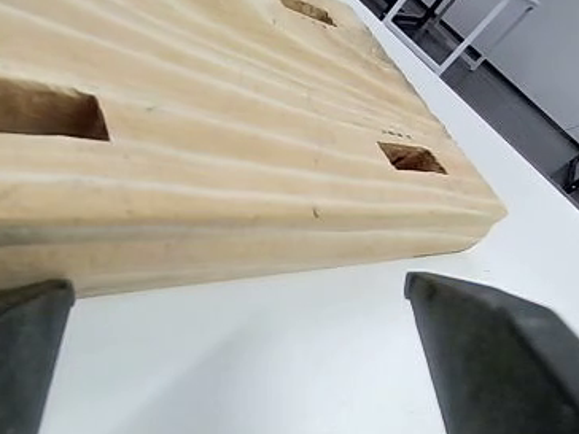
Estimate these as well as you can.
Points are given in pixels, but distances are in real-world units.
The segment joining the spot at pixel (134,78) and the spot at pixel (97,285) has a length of 4.9 cm.
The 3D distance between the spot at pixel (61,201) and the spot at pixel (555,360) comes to 7.7 cm.
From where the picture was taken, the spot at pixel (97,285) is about 10.4 cm away.
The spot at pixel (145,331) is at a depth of 11.2 cm.
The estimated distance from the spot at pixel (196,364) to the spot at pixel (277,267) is 4.3 cm.
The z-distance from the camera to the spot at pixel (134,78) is 11.3 cm.
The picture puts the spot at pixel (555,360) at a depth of 6.3 cm.
